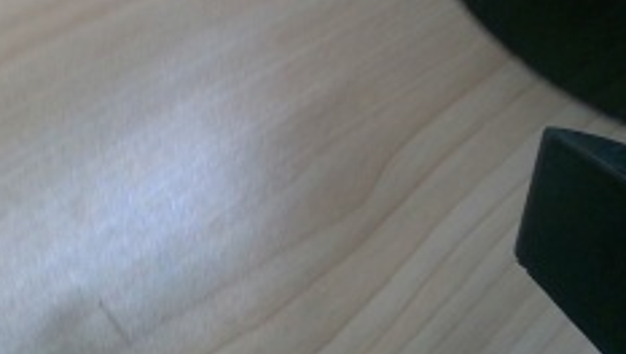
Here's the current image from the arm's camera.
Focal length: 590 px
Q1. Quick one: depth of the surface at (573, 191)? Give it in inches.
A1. That's 3.4 inches.

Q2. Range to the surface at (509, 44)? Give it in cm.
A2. 19.6 centimeters or so.

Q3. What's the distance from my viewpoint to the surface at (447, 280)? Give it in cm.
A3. About 16.6 centimeters.

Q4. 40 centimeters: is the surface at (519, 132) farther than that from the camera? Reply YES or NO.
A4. NO.

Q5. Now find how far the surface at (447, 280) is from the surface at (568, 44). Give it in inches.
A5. 3.1 inches or so.

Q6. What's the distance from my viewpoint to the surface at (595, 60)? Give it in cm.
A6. 18.1 centimeters.

